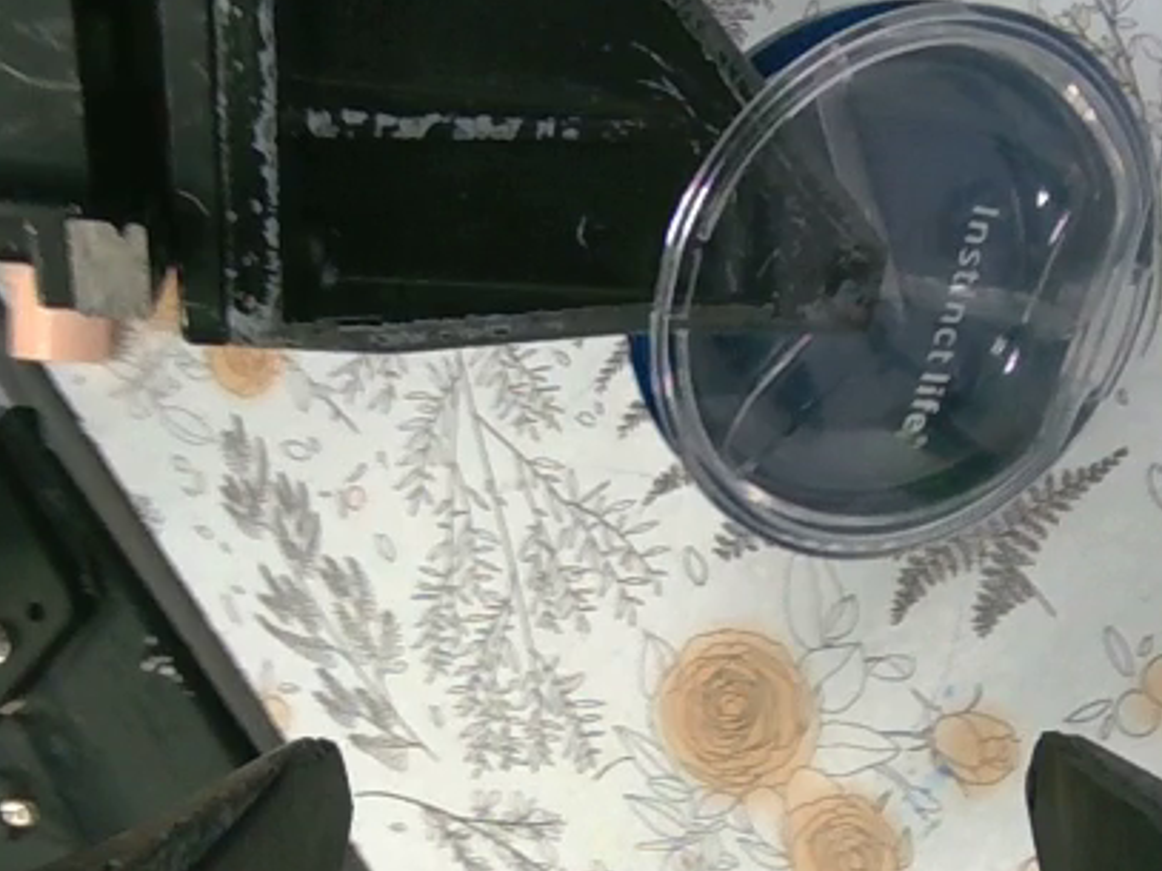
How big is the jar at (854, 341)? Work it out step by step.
Real span ≈ 7.6 cm
Opposite edges: (724, 513), (1081, 46)
Span in pixels = √((1081 − 724)² + (513 − 46)²) = 588 px
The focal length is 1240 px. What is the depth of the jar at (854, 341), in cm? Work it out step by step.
Distance = focal length × real span / span in pixels = 1240 × 7.6 / 588 = 16.0 cm
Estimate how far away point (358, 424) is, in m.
0.33
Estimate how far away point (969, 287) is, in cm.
16.6
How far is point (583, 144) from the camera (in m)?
0.14
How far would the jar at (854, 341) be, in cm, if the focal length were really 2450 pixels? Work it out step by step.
Distance = focal length × real span / span in pixels = 2450 × 7.6 / 588 = 31.7 cm
